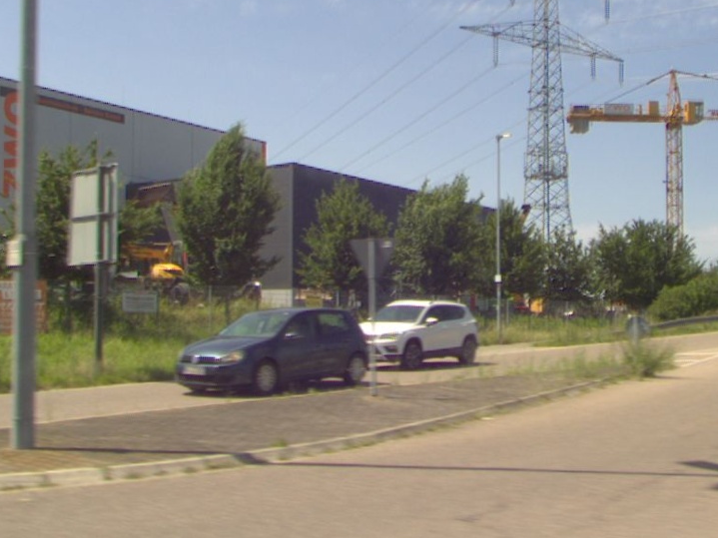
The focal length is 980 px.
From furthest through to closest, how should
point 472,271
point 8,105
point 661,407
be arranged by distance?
1. point 8,105
2. point 472,271
3. point 661,407

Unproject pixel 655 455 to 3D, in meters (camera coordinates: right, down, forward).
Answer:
(3.31, 1.99, 10.71)

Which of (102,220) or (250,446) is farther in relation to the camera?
(102,220)

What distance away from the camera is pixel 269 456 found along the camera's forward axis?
10.1 meters

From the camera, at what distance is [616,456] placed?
10.6m

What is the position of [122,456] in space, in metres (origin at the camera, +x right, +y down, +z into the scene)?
(-2.30, 1.77, 9.63)

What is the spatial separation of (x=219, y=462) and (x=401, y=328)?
1374 centimetres

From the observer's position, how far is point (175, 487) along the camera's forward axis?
8616 mm

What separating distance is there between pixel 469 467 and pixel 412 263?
41.8m

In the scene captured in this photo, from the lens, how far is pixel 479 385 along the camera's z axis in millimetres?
18000

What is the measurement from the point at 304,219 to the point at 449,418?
42.8 metres

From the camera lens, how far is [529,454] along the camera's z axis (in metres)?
10.7

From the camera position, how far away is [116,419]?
12.5 meters

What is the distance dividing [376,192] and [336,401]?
4654cm

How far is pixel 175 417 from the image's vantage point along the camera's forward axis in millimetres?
12678

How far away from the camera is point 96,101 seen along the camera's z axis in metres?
61.4

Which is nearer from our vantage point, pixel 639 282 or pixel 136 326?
pixel 136 326

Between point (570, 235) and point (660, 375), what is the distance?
138 ft

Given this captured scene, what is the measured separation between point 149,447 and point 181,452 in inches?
18.2

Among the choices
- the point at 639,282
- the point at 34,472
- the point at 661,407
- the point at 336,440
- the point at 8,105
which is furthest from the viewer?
the point at 639,282

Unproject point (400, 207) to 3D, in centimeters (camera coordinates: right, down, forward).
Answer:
(226, -316, 5218)

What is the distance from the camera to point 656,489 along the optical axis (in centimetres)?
870

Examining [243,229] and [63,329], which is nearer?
[63,329]
